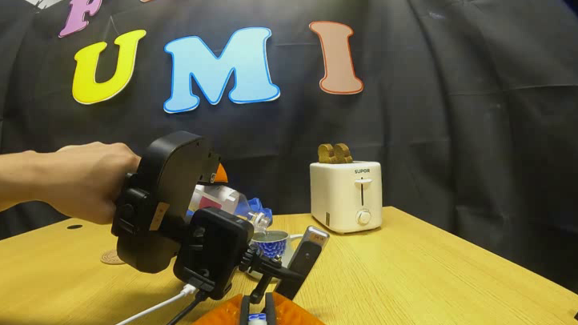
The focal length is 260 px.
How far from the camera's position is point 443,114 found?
719mm

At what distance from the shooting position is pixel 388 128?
0.80 metres

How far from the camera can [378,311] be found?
0.742 feet

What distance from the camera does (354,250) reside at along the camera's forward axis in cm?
42.7

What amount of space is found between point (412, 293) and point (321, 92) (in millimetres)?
673

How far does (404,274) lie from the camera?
31.1 cm

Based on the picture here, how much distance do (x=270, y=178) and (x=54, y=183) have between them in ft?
2.07

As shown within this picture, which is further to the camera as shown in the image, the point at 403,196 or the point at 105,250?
the point at 403,196

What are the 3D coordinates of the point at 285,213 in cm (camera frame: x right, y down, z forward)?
(-0.9, 17.3, 75.5)

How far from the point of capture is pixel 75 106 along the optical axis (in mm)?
627

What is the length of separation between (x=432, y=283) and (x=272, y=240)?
240 millimetres

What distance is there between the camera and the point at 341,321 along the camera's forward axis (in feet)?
0.71

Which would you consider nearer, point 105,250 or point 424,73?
point 105,250

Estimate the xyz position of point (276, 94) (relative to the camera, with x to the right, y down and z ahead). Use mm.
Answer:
(-33, -232, 748)

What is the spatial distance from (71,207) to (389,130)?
0.84m

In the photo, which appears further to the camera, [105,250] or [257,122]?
[257,122]

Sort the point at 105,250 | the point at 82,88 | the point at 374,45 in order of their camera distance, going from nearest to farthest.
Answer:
the point at 105,250 < the point at 82,88 < the point at 374,45

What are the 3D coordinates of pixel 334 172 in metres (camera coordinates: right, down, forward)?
(0.096, 0.023, 0.536)

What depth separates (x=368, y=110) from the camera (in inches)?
31.38

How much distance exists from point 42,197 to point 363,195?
1.740 ft

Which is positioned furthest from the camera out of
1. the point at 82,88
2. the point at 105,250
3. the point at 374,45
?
the point at 374,45

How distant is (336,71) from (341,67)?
0.089 feet

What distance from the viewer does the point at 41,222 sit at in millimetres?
644
